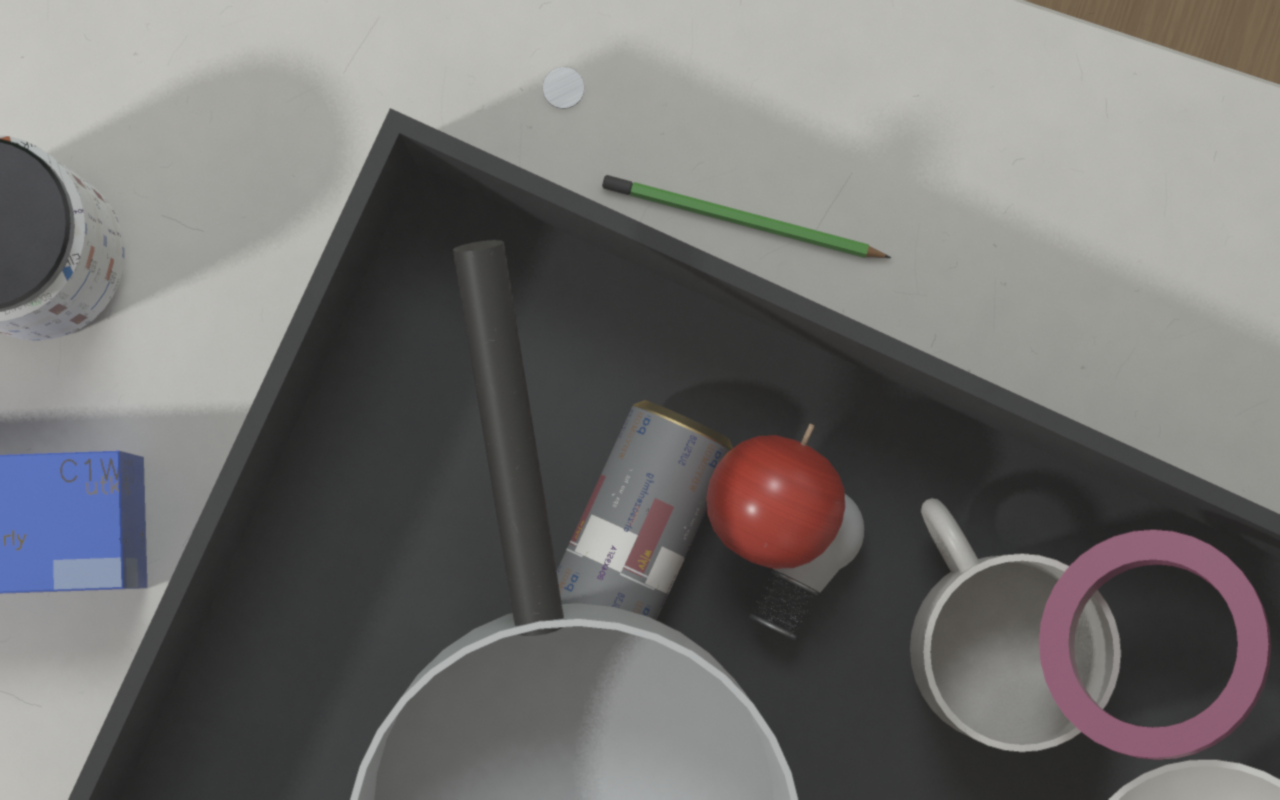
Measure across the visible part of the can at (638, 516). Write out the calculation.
Physical span ≈ 5.2 cm
Endpoints: (591, 495), (691, 541)
Span in the image = √((691 - 591)² + (541 - 495)²) = 110 px
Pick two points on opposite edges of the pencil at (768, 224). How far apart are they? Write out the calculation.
Physical span ≈ 14.5 cm
Endpoints: (603, 181), (890, 257)
Span in the image = √((890 - 603)² + (257 - 181)²) = 297 px
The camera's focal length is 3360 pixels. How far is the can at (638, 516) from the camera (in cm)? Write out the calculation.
Distance from the camera = focal length · physical span / span in the image = 3360 · 5.2 / 110 = 158.8 cm
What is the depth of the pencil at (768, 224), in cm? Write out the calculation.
Distance from the camera = focal length · physical span / span in the image = 3360 · 14.5 / 297 = 164.0 cm
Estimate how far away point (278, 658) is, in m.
1.632
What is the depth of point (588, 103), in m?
1.650
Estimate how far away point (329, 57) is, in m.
1.652
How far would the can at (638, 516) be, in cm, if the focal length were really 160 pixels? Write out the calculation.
Distance from the camera = focal length · physical span / span in the image = 160 · 5.2 / 110 = 7.6 cm
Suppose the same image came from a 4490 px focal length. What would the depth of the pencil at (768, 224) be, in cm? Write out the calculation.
Distance from the camera = focal length · physical span / span in the image = 4490 · 14.5 / 297 = 219.2 cm
